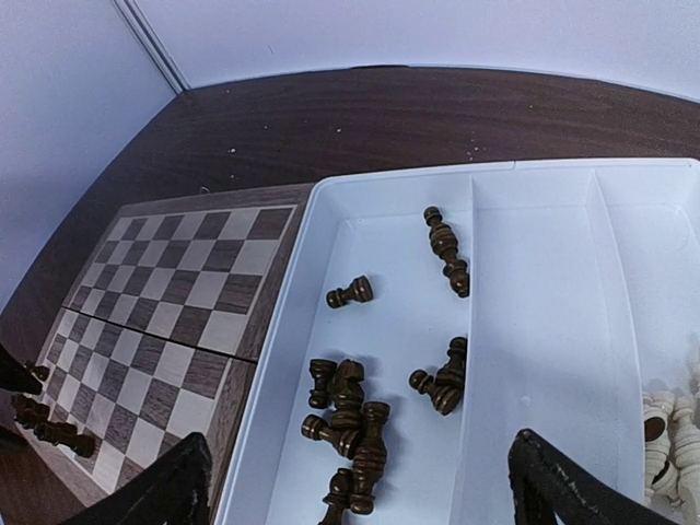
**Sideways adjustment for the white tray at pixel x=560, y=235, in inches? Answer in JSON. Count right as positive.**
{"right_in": 5.0}

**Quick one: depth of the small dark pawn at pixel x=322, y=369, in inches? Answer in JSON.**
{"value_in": 7.8}

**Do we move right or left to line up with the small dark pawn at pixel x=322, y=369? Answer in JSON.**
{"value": "left"}

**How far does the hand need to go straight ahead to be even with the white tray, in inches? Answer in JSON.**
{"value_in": 5.3}

